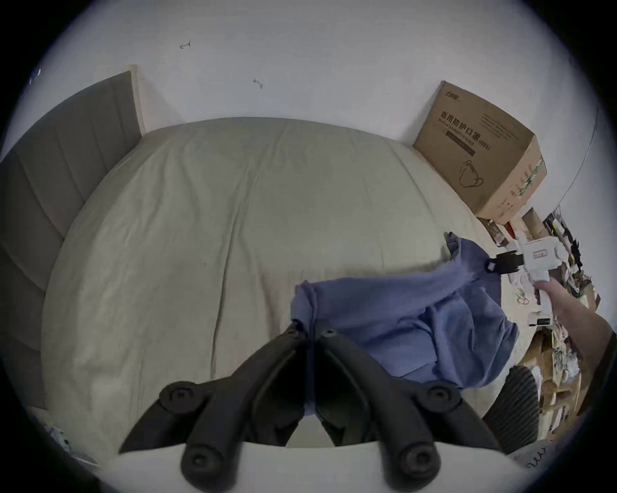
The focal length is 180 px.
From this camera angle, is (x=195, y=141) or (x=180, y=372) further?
(x=195, y=141)

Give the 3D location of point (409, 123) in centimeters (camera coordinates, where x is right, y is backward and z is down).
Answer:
(57.8, -78.9, -71.1)

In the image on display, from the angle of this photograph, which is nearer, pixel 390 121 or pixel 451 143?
pixel 451 143

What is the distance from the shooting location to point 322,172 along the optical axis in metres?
0.457

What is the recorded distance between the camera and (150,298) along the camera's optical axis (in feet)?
0.662

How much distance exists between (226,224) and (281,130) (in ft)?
1.639

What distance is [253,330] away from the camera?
8.55 inches

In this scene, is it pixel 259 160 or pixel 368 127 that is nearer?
pixel 259 160

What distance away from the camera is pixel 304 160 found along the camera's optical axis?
480mm

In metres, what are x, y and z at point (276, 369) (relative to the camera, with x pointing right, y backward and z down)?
(-0.013, -0.064, 0.051)

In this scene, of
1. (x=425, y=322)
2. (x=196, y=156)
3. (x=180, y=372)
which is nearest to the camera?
(x=180, y=372)

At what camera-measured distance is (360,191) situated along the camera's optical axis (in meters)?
0.438

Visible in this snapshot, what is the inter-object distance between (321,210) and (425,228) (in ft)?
0.928

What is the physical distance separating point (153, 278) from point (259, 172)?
32.7 cm

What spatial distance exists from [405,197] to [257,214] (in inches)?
16.23

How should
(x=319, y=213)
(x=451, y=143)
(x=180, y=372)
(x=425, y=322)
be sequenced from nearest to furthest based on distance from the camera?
(x=180, y=372), (x=425, y=322), (x=319, y=213), (x=451, y=143)

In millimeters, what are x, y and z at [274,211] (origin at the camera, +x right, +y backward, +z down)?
(-65, -344, -69)

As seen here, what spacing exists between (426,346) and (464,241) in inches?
12.11

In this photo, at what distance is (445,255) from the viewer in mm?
373

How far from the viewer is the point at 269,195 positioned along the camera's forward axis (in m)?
0.368

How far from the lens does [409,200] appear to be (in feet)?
1.551

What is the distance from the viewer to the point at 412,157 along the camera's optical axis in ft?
2.450

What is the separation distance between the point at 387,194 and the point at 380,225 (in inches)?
5.53
